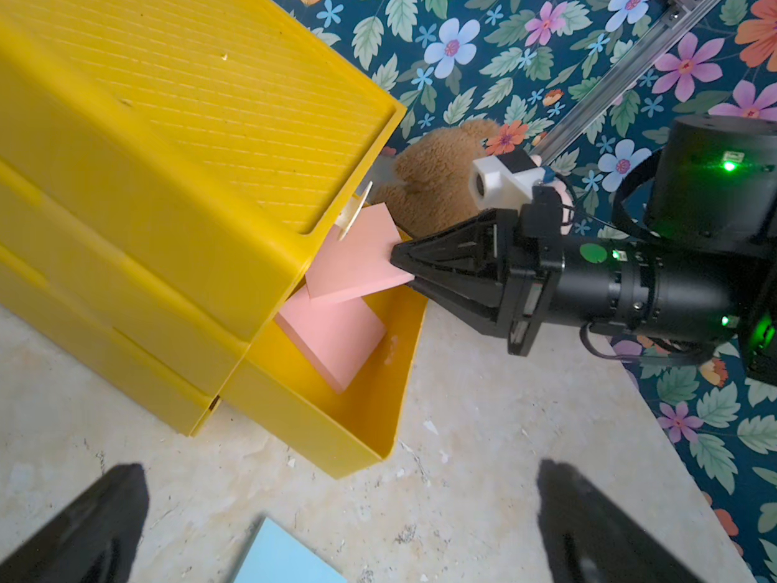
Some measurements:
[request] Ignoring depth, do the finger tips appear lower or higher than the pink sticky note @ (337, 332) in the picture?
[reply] Lower.
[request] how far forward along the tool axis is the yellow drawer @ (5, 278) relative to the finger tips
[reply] Roughly 0.175 m.
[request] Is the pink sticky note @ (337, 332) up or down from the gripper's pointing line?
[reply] Down.
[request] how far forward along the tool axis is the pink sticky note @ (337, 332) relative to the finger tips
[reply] Roughly 0.207 m.
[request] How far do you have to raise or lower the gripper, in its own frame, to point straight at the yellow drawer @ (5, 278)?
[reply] 0.052 m down.
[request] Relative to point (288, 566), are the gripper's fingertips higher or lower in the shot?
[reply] Higher.
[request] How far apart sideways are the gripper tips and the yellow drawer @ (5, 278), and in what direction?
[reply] 0.226 m to the left.
